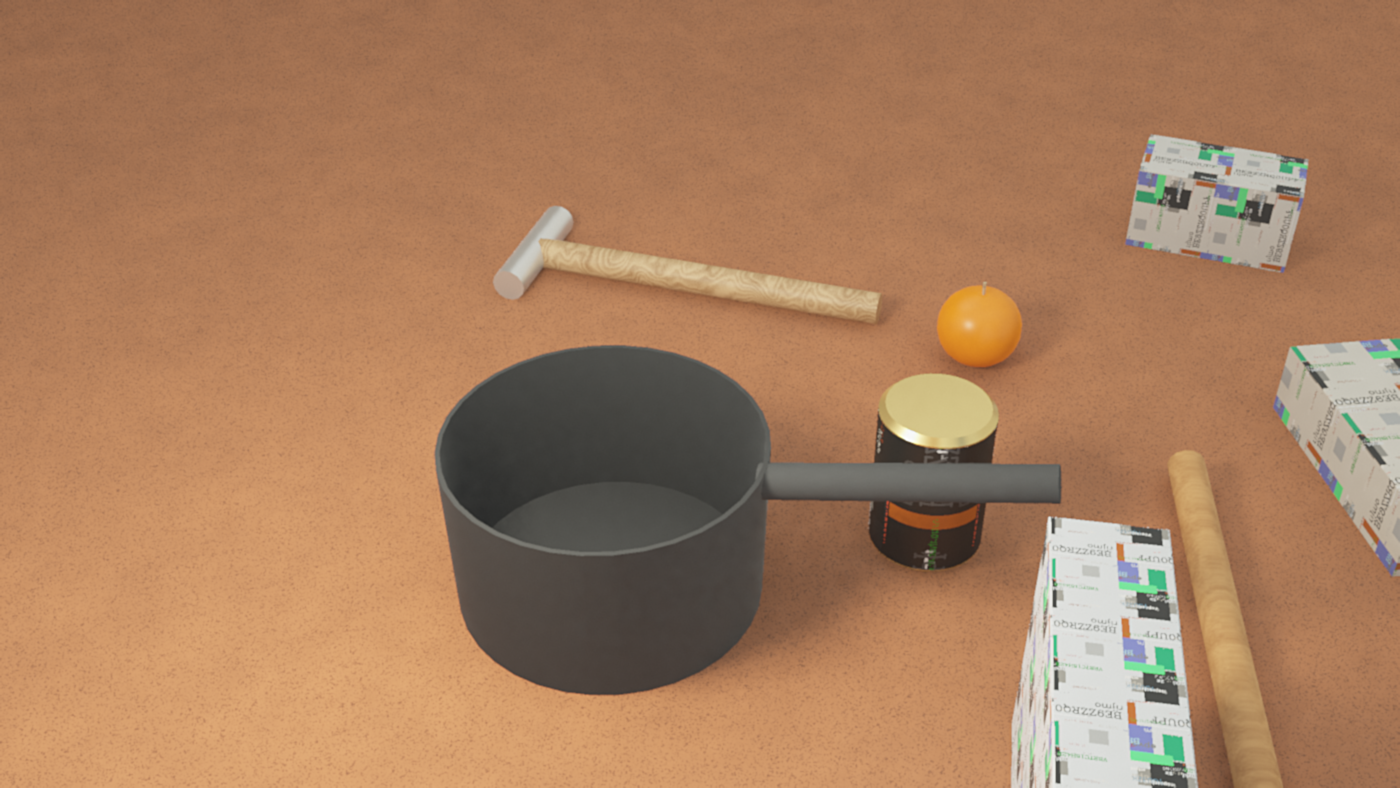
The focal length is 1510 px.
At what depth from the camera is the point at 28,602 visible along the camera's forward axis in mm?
958

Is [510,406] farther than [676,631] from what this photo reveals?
Yes

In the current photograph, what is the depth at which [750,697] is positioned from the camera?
2.926 feet

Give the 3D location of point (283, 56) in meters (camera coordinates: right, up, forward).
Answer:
(-0.444, 0.360, 1.614)

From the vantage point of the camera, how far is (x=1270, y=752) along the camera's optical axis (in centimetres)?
82.8

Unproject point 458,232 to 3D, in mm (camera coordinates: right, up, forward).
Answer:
(-211, 141, 1320)

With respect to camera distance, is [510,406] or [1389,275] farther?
[1389,275]

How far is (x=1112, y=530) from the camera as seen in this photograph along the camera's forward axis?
0.771 meters

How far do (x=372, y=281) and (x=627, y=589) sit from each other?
51.8 cm

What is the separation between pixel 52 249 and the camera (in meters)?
1.300

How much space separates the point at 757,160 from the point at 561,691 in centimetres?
67.3

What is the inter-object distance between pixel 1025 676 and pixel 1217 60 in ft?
3.268

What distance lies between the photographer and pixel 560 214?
1.295m

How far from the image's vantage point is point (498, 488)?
3.275 feet

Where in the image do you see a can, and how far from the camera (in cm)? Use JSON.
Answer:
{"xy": [932, 435], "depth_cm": 91.3}

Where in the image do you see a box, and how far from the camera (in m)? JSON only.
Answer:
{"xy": [1217, 202], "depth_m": 1.247}

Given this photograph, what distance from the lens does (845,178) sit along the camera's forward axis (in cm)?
139.5

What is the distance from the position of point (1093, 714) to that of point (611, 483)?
0.445 metres

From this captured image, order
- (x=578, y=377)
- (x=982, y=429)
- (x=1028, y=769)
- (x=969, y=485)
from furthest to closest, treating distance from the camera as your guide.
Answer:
(x=578, y=377) → (x=982, y=429) → (x=969, y=485) → (x=1028, y=769)
